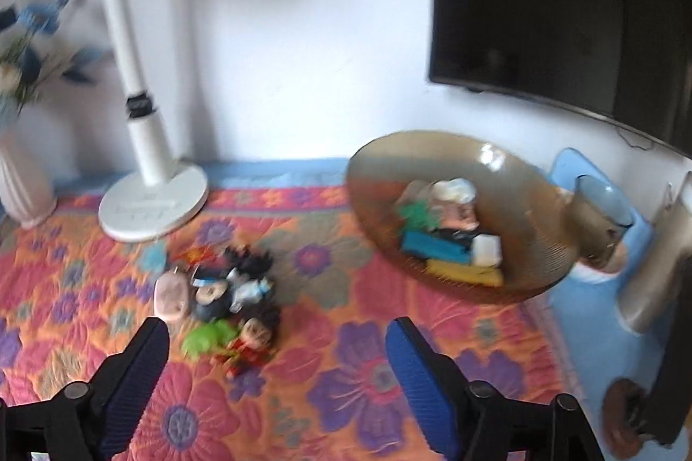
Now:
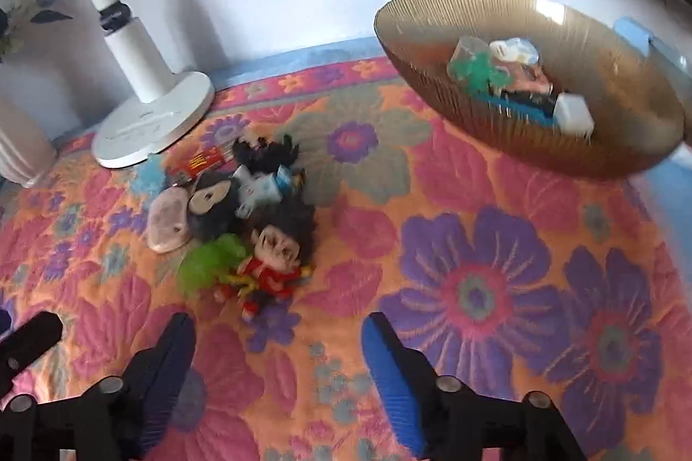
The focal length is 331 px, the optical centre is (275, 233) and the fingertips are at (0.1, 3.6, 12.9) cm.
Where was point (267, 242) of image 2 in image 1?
[251, 330]
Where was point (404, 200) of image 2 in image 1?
[344, 310]
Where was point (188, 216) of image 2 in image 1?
[191, 301]
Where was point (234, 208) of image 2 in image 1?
[229, 304]
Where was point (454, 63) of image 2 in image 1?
[399, 204]
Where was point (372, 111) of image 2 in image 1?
[331, 236]
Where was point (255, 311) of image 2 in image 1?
[236, 373]
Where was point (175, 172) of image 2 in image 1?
[176, 259]
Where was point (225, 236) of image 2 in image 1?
[221, 321]
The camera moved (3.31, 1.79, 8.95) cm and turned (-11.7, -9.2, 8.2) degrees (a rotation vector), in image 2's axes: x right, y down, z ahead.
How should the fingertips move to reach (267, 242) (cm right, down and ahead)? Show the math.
Same point in image 1: (251, 330)
Lens distortion: small
Corrected for the turn = (251, 330) rotated by (11.7, 9.2, -8.2) degrees = (313, 259)
Shift in x = 313 - 267 = 46 px
Pixels from centre = 313 - 275 = 38 px
Depth = (focal length * move right - pixels from centre * move ahead) / shift = (331 * 3.31 - 38 * 8.95) / 46 = (1095.61 - 340.1) / 46 = 755.51 / 46 = 16.4 cm
Right of the camera = (x - centre x) * depth / focal length = (267 - 275) * 16.4 / 331 = -0.4 cm
Down from the camera = (y - centre y) * depth / focal length = (242 - 233) * 16.4 / 331 = 0.4 cm
From the fingertips = (right, down, depth) - fingertips = (-0.4, 0.4, 16.4) - (0.1, 3.6, 12.9) = (-0.5, -3.2, 3.5) cm
If I closed now, would that point be between the fingertips? no
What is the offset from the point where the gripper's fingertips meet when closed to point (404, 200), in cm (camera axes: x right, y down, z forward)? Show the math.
Same point in image 1: (344, 310)
Lens distortion: too large to triangulate
Depth: about 19.0 cm
Right of the camera: about 7.9 cm
Down from the camera: about -2.0 cm
From the fingertips = (right, down, depth) - fingertips = (7.9, -2.0, 19.0) - (0.1, 3.6, 12.9) = (7.8, -5.6, 6.1) cm
If I closed now, would that point be between the fingertips? no
